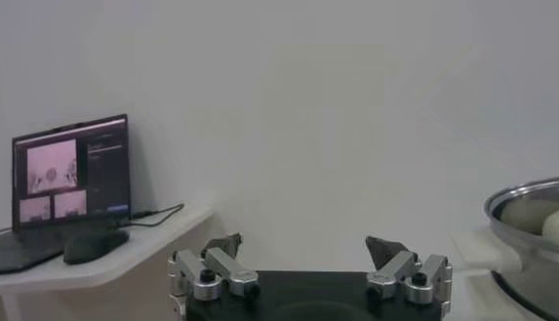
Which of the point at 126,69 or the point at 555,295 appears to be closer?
the point at 555,295

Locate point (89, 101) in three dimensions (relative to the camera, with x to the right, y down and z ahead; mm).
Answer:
(-503, -154, 865)

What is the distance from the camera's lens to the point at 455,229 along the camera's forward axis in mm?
655

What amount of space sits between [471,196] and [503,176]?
7.3 cm

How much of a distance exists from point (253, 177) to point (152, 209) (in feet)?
0.952

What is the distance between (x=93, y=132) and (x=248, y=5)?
49.2 centimetres

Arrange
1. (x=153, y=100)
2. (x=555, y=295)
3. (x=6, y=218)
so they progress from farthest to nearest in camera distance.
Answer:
(x=6, y=218) → (x=153, y=100) → (x=555, y=295)

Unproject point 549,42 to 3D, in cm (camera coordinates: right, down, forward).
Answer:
(51.3, -22.4, 58.4)

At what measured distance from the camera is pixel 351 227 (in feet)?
2.335

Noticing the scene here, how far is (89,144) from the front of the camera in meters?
0.817

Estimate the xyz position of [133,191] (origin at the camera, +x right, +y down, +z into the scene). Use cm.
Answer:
(-38.2, 8.2, 85.1)

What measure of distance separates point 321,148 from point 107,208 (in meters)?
0.527

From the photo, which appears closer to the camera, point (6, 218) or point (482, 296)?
point (482, 296)

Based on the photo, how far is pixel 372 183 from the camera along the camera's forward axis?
693 millimetres

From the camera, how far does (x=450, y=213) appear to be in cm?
65.5

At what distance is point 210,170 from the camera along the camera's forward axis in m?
0.790

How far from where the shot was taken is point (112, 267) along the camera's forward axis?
46.5cm

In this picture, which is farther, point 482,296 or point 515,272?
point 482,296

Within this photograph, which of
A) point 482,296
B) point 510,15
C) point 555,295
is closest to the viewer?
point 555,295

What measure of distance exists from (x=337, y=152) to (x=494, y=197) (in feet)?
1.163

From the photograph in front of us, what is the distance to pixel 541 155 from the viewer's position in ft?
1.967

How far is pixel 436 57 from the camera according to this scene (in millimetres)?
638

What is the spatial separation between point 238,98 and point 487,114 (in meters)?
0.531
